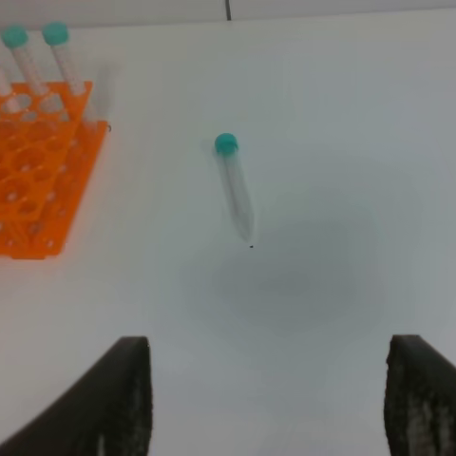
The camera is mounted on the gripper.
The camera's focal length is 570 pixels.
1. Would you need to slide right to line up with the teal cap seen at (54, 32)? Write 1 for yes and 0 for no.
0
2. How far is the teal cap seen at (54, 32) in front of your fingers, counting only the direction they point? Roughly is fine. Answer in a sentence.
The along-axis distance from the fingertips to the teal cap seen at (54, 32) works out to 41 centimetres.
